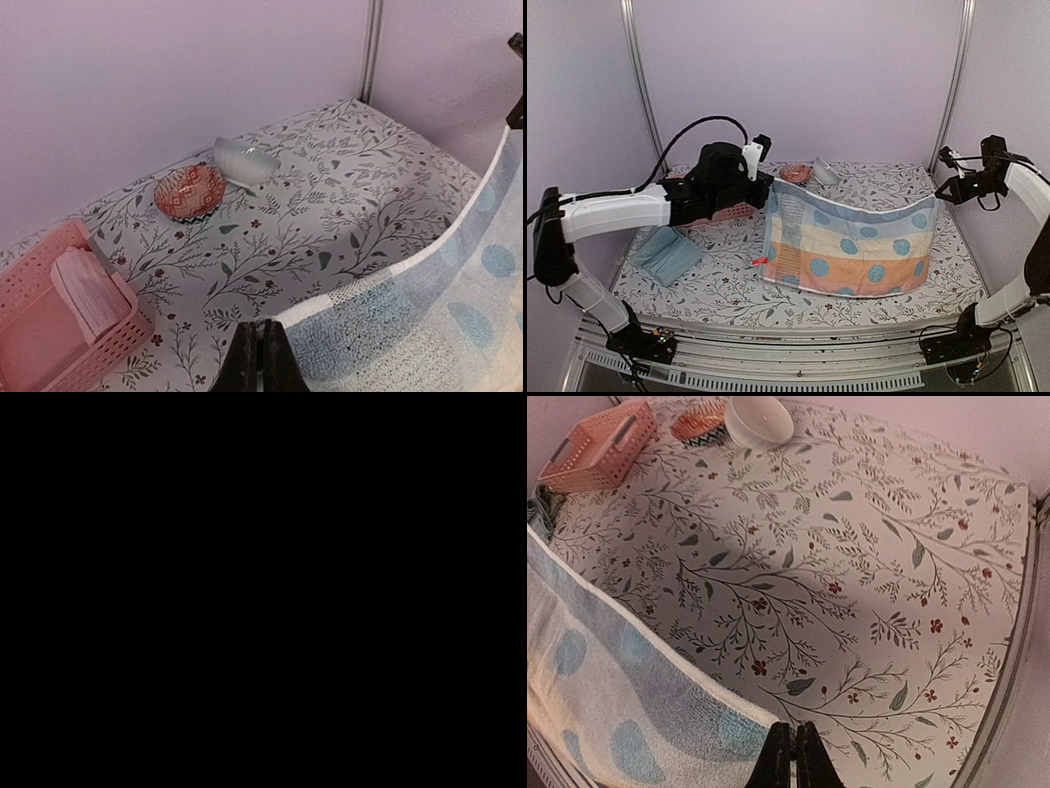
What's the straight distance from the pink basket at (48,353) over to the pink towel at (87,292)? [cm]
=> ~13.8 cm.
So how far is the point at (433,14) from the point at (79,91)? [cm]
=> ~76.3 cm.
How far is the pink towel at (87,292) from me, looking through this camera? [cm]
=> ~30.1 cm.
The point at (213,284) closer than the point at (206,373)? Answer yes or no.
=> No.
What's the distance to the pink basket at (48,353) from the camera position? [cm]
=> ~27.9 cm.
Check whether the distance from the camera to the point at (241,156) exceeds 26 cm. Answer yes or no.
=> Yes.
